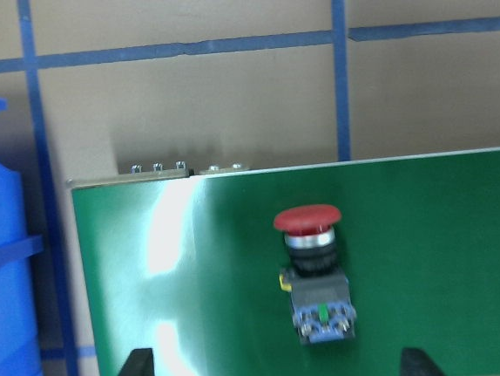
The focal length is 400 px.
Input: What's the distance to the red button from the camera position?
Output: 243 mm
Input: Please tell me how long the red button is.
Output: 41 mm
